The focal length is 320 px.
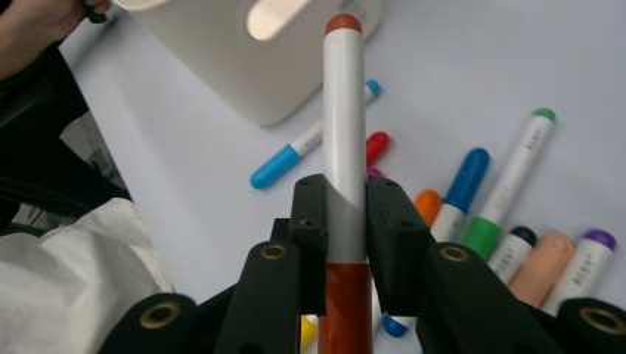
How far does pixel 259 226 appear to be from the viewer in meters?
0.27

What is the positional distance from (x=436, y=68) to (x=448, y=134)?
0.206ft

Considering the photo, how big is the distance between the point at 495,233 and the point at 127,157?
1.194 feet

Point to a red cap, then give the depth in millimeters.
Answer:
[378, 148], 247 millimeters

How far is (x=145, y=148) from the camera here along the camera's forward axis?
1.164 ft

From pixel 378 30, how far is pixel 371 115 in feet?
0.30

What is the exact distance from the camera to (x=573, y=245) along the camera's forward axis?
188 millimetres

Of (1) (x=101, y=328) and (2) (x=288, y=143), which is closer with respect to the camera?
(2) (x=288, y=143)

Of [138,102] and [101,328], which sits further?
[138,102]

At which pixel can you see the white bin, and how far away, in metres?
(244, 73), 0.228 metres

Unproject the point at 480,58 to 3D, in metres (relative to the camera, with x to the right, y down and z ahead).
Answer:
(0.134, -0.095, 0.255)

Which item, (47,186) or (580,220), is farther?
(47,186)

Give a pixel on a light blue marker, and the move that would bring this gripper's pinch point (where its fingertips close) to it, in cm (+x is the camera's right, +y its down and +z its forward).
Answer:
[296, 151], offset (-2.3, -2.8, 15.8)

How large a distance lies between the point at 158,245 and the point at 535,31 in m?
0.37

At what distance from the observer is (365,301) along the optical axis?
3.46 inches

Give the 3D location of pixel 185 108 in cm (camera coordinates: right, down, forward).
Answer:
(-14.1, -7.6, 35.6)

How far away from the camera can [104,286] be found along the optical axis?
338mm

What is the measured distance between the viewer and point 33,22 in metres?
0.40

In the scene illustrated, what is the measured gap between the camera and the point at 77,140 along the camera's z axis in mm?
1588

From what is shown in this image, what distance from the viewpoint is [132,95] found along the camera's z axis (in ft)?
1.31
